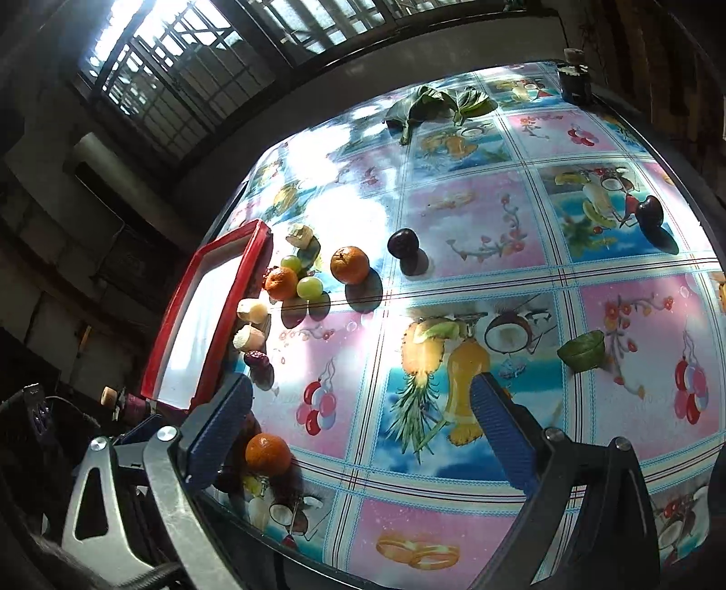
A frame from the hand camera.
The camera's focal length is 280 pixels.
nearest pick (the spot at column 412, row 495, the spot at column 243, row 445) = the spot at column 412, row 495
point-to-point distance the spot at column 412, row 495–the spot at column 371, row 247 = 224 mm
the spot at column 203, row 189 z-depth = 1619 mm
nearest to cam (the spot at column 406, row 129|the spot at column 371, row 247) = the spot at column 371, row 247
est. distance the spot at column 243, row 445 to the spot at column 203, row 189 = 1926 mm
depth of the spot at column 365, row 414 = 189 mm
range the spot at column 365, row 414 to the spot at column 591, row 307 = 180 mm
